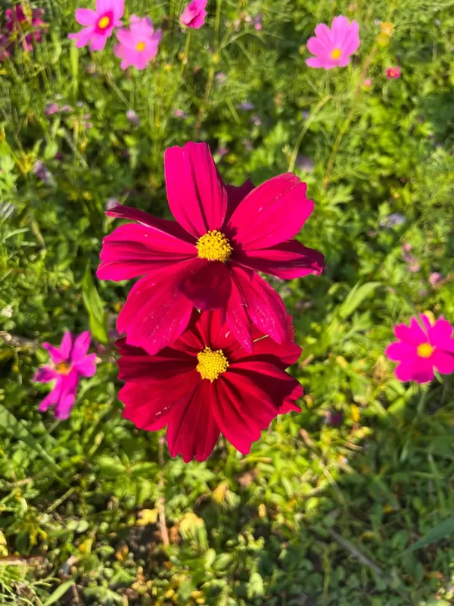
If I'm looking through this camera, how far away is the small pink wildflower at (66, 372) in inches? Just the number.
13.1

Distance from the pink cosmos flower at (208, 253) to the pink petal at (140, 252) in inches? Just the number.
1.0

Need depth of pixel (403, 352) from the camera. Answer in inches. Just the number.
14.1

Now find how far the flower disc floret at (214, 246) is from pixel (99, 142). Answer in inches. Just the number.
10.8

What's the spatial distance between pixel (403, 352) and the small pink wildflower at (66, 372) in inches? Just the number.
7.7

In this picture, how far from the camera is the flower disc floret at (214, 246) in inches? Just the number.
8.7

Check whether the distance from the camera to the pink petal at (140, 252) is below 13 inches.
Yes.

